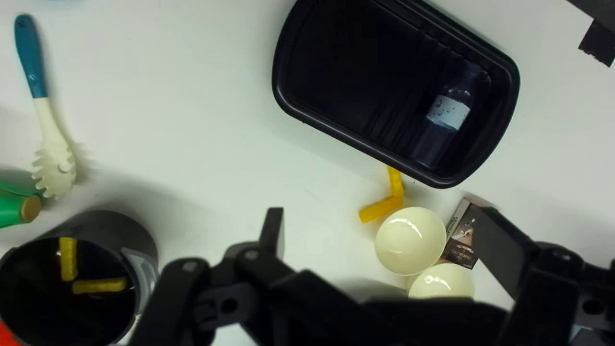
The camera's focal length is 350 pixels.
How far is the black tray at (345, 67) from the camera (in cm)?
36.0
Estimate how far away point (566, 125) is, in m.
0.415
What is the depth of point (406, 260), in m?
0.409
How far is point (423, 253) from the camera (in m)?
0.408
